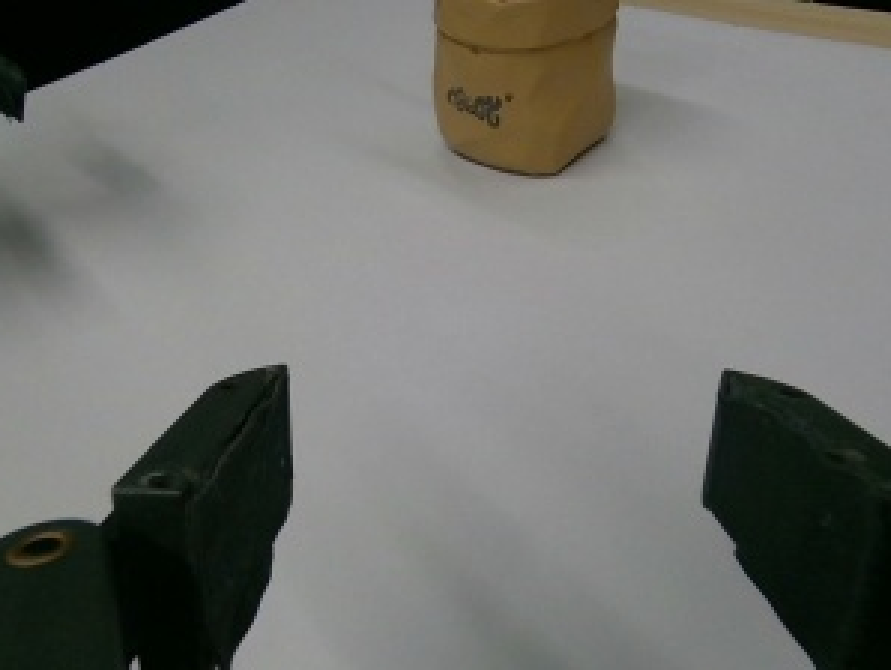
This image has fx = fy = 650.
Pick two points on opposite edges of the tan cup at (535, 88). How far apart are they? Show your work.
True span ≈ 8.0 cm
Edge pixels: (435, 88), (614, 88)
Span in the image = 614 - 435 = 179 px
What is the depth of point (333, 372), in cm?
23.3
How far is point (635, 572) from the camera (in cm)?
16.5
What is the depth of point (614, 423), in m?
0.20
